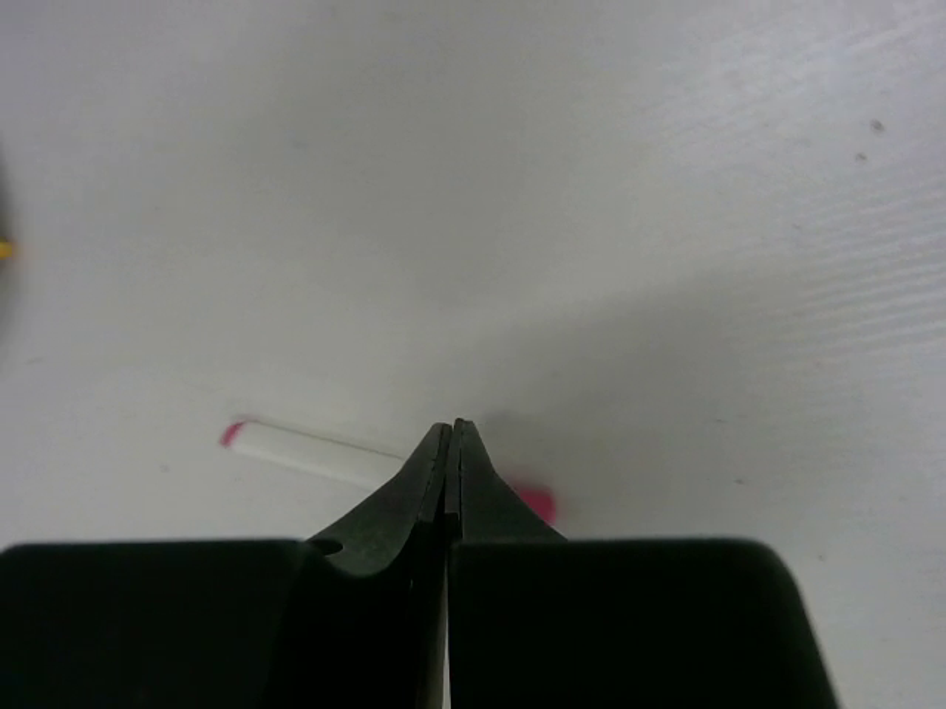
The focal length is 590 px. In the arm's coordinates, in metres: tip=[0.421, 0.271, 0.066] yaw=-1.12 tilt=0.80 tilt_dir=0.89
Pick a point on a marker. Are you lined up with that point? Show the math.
Marker: pixel (318, 449)
Spot straight below the gripper: (505, 403)
Gap right in the image ~ -0.074 m
Gap up in the image ~ -0.024 m
Image right, in the arm's axes = (cos(yaw), sin(yaw)) = (cos(-1.12), sin(-1.12)) = (0.436, -0.900)
Image up, in the arm's axes = (-sin(yaw), cos(yaw)) = (0.900, 0.436)
Move = gap right * image right + gap up * image up = -0.074 * (0.436, -0.900) + (-0.024) * (0.900, 0.436) = (-0.054, 0.056) m
Target = tip + move = (0.421, 0.271) + (-0.054, 0.056) = (0.367, 0.327) m
Length of the move = sqrt((-0.054)**2 + 0.056**2) = 0.078 m
Lined up (within 0.02 m)? 0.078 >= 0.02, so no
